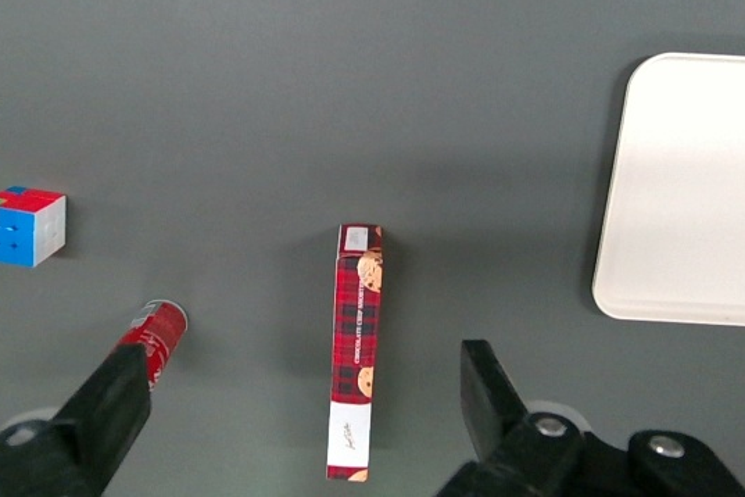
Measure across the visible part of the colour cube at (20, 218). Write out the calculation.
True span ≈ 7.7 cm
Edge pixels: (20, 188), (20, 265)
Span in the image = 265 − 188 = 77 px
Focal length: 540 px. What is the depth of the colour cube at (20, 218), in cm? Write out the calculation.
Distance from the camera = focal length × true span / span in the image = 540 × 7.7 / 77 = 54.0 cm
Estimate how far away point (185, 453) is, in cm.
60.5
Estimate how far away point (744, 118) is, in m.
0.500
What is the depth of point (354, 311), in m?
0.464
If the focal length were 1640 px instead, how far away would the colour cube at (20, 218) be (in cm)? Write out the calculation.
Distance from the camera = focal length × true span / span in the image = 1640 × 7.7 / 77 = 164.0 cm
